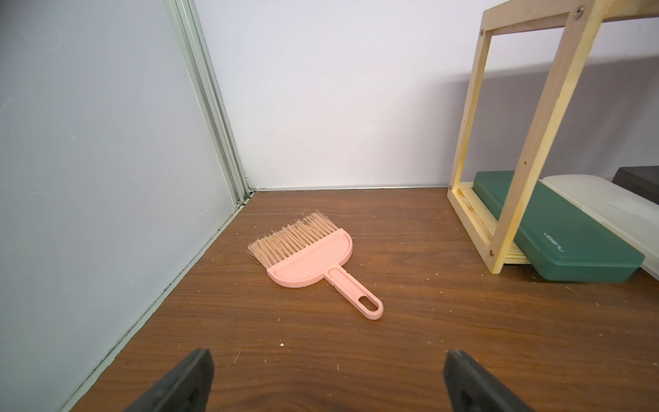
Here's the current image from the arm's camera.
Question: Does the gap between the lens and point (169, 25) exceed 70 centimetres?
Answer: no

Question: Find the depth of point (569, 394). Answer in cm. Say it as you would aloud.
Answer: seventeen centimetres

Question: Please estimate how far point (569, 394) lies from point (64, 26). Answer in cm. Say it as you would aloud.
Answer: fifty-five centimetres

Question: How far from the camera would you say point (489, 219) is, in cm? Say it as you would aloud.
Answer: thirty centimetres

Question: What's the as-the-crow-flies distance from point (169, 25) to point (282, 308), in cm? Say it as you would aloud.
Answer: forty-three centimetres

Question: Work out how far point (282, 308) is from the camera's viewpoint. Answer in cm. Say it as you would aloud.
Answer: twenty-five centimetres

